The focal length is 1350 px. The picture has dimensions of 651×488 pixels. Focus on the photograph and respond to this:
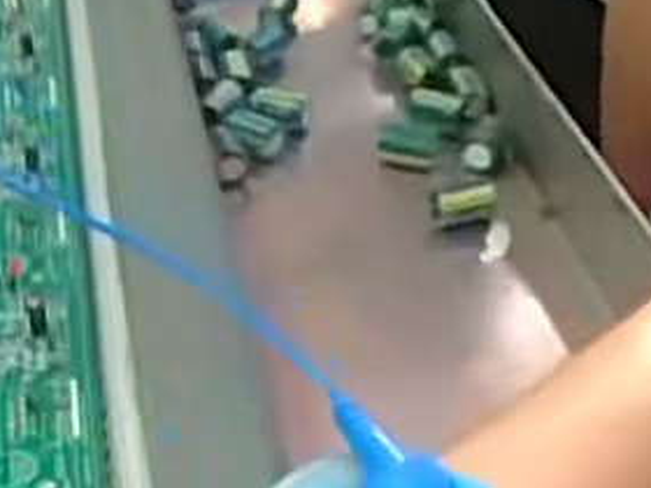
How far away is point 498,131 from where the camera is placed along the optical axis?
63.9 cm

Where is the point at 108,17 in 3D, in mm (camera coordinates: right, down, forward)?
(-98, -101, 616)

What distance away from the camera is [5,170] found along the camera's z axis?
542 mm

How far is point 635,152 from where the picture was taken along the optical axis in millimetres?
1237

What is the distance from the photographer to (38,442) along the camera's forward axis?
1.334 feet

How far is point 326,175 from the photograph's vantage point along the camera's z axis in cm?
66.2

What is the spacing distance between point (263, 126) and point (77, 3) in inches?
4.08

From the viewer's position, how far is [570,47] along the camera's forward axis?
1.109 metres

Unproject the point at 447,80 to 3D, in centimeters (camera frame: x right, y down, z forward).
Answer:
(6.0, -8.0, 67.6)

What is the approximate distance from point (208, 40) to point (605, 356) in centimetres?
42.8

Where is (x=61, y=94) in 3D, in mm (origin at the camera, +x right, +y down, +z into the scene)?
(-114, -64, 589)

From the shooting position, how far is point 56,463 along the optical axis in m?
0.397

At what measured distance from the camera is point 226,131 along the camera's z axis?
0.636 m

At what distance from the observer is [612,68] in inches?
45.13

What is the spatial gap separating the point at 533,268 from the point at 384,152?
3.47 inches

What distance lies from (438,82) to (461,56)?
0.023 meters

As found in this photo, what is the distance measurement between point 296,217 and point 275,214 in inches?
0.46
